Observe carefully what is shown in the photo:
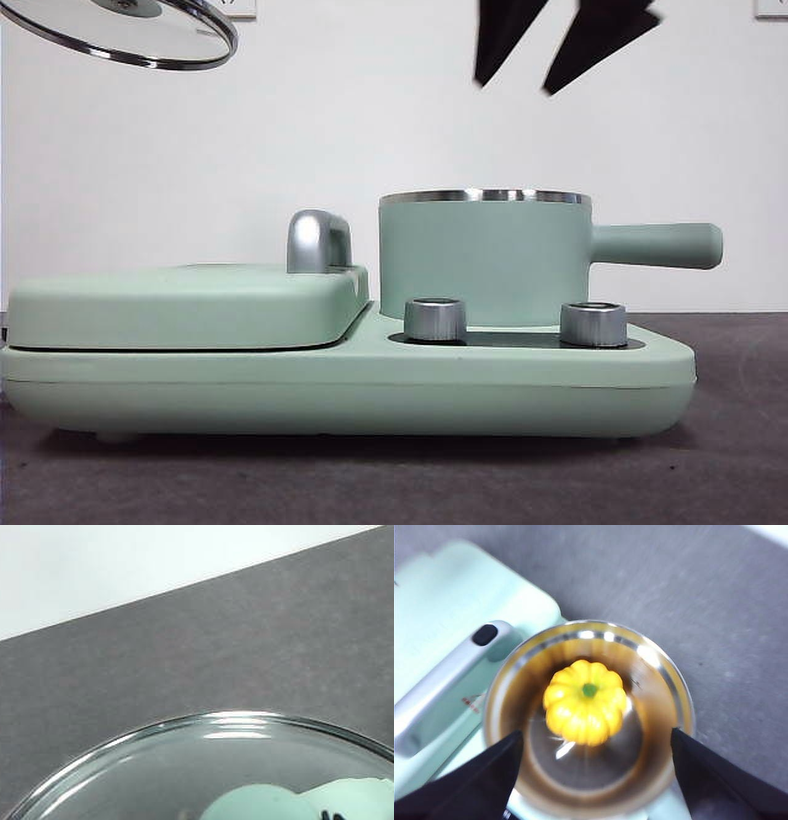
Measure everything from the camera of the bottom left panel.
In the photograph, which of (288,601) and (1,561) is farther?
(288,601)

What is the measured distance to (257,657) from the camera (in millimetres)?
596

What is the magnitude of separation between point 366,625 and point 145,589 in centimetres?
26.9

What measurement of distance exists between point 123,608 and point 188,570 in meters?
0.093

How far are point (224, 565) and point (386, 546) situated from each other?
223 mm

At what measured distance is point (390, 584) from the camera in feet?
2.187

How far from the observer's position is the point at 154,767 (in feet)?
0.615

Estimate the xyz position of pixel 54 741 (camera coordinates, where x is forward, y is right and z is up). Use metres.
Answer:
(0.537, -0.134, -0.066)

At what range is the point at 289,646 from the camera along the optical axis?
606 millimetres

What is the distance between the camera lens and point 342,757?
0.187m

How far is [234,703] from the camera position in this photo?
550mm

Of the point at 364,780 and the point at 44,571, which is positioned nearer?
the point at 364,780

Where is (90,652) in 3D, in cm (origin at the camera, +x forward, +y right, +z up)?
(62.5, -11.6, 2.2)

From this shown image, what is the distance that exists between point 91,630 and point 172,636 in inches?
3.70

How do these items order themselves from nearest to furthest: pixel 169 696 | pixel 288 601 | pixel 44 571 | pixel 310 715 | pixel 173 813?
pixel 173 813
pixel 310 715
pixel 169 696
pixel 44 571
pixel 288 601

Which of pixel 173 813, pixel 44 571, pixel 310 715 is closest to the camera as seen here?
pixel 173 813

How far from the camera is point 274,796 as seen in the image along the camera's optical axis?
4.74 inches

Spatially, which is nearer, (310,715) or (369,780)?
(369,780)

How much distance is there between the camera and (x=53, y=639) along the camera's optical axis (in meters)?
0.646

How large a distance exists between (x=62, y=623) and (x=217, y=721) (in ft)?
1.647

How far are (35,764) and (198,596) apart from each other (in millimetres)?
286

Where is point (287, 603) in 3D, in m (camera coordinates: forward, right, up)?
(0.660, 0.109, 0.083)

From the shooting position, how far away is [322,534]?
0.737 meters
